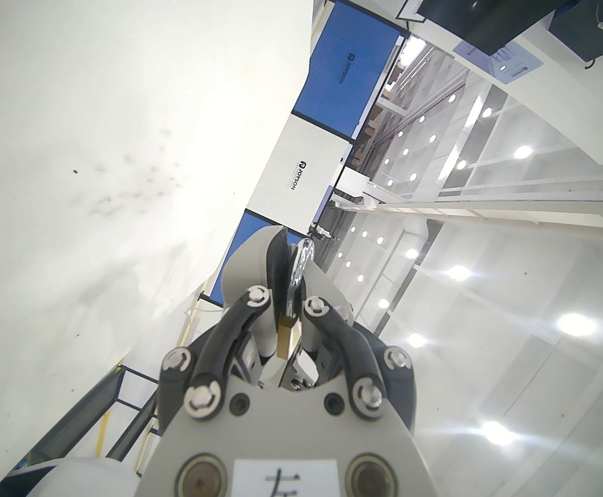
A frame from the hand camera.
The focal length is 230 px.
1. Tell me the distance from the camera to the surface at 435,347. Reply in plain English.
Roughly 14.9 feet.
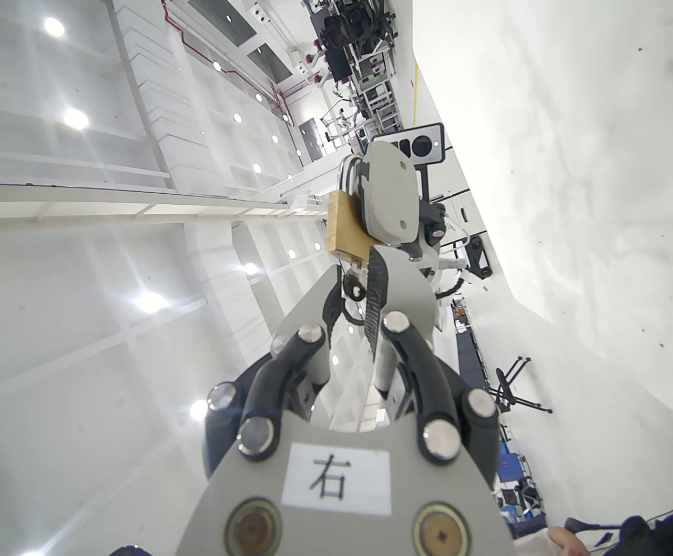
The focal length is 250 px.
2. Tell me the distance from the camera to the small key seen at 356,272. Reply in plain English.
Roughly 0.5 feet.
